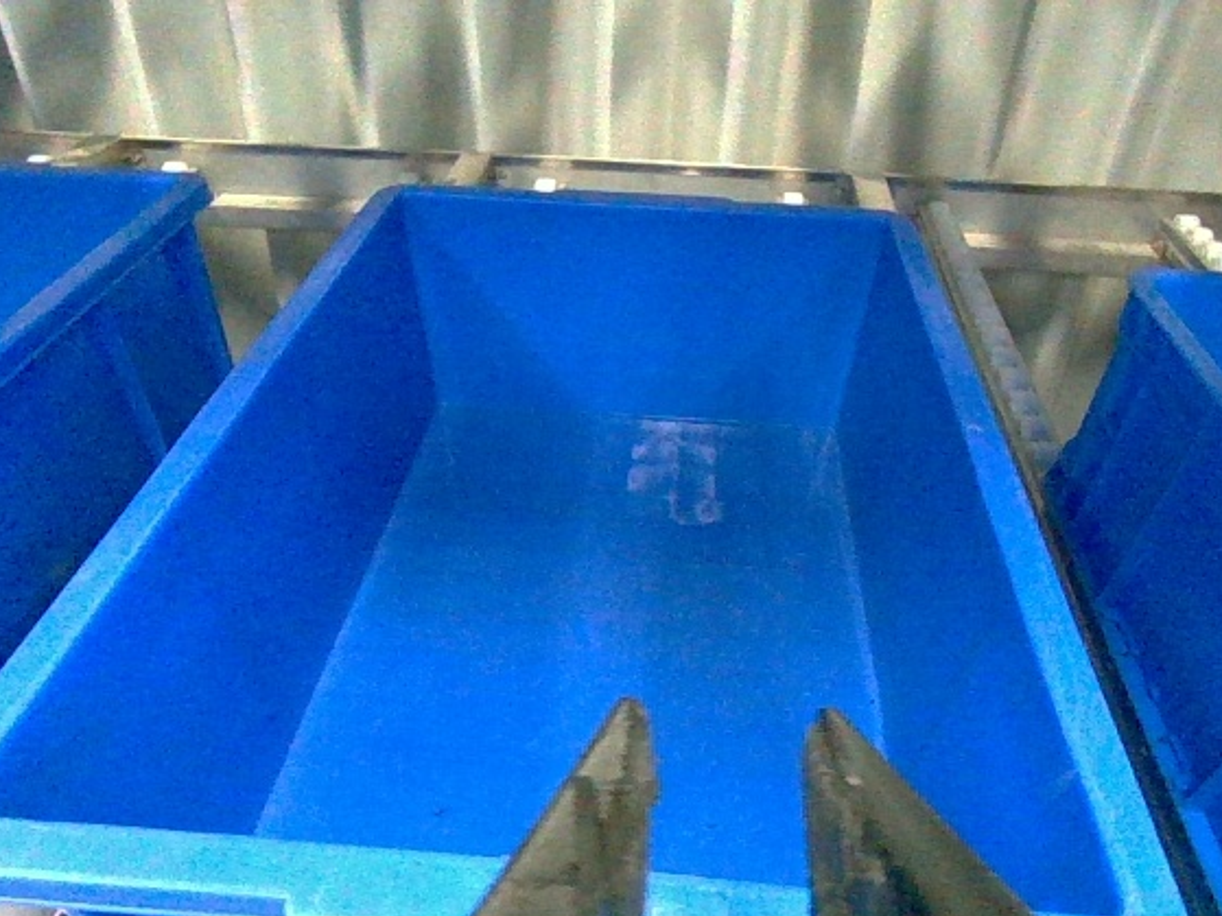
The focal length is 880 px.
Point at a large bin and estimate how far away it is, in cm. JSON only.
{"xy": [554, 458], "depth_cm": 67.1}
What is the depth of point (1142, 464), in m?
0.484
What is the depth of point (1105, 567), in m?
0.511
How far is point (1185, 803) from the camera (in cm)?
41.3
